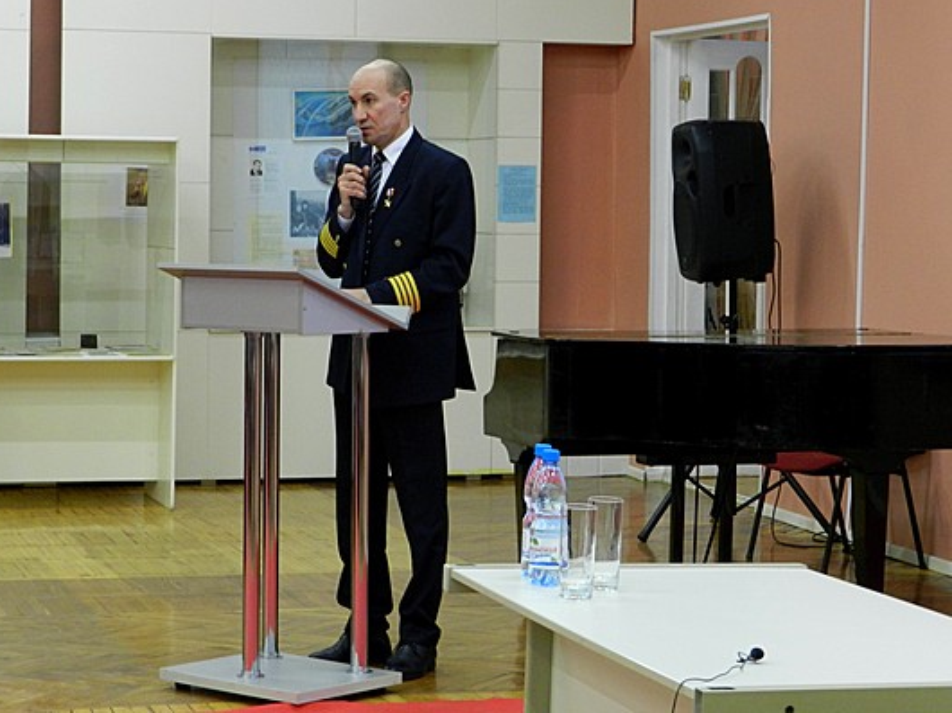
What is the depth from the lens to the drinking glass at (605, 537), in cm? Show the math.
Edge pixels: (605, 495), (605, 590)
Real size across the view ~ 15.2 cm
Size in the image = 590 - 495 = 95 px
Focal length ~ 2520 px
Depth = focal length * real size / size in the image = 2520 * 15.2 / 95 = 403.2 cm
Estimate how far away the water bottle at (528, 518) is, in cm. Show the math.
Edge pixels: (546, 443), (522, 575)
Real size across the view ~ 22.1 cm
Size in the image = sqrt((546 - 522)**2 + (575 - 443)**2) = 134 px
Depth = focal length * real size / size in the image = 2520 * 22.1 / 134 = 415.6 cm
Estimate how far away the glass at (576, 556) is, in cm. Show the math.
Edge pixels: (579, 502), (576, 599)
Real size across the view ~ 15.2 cm
Size in the image = sqrt((579 - 576)**2 + (599 - 502)**2) = 97 px
Depth = focal length * real size / size in the image = 2520 * 15.2 / 97 = 394.9 cm
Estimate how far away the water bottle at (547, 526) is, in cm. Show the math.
Edge pixels: (548, 447), (543, 587)
Real size across the view ~ 22.7 cm
Size in the image = sqrt((548 - 543)**2 + (587 - 447)**2) = 140 px
Depth = focal length * real size / size in the image = 2520 * 22.7 / 140 = 408.6 cm
